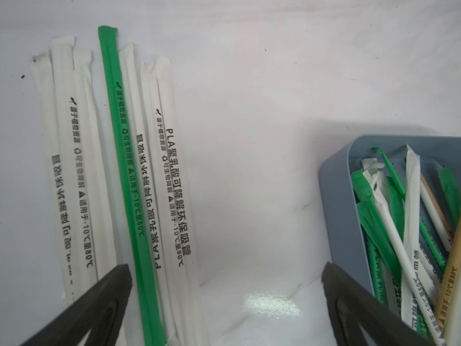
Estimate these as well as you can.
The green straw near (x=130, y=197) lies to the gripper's left.
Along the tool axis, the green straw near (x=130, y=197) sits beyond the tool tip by 5.5 centimeters.
